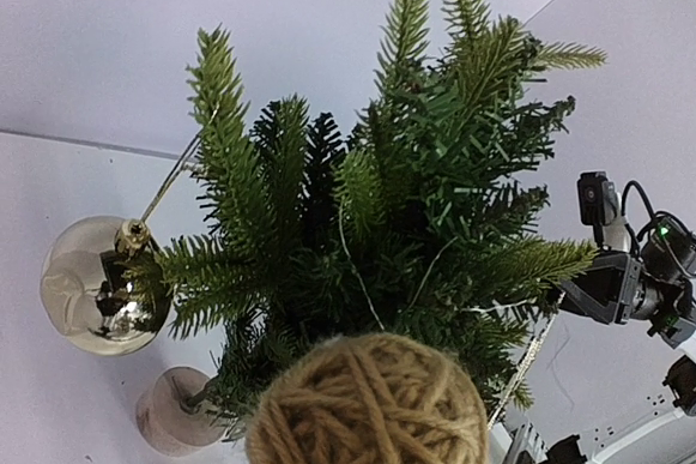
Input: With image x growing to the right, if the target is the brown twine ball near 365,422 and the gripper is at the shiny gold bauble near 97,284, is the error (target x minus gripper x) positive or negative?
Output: positive
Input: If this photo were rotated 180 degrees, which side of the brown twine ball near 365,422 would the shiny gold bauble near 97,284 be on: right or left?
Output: right
